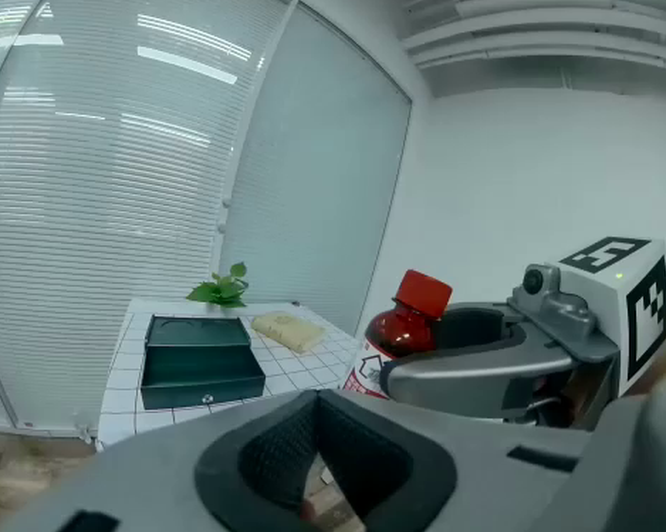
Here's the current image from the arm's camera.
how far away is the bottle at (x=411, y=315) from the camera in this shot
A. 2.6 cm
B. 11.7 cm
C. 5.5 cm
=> B. 11.7 cm
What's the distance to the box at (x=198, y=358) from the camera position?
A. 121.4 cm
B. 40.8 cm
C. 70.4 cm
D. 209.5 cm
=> B. 40.8 cm
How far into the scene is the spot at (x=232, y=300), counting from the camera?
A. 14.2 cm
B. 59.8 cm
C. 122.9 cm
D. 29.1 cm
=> B. 59.8 cm
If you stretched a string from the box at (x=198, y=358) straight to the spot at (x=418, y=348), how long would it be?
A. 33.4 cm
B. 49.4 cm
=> B. 49.4 cm
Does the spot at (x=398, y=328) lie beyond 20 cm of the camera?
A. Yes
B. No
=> B. No
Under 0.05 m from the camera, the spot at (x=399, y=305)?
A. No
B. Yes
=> A. No
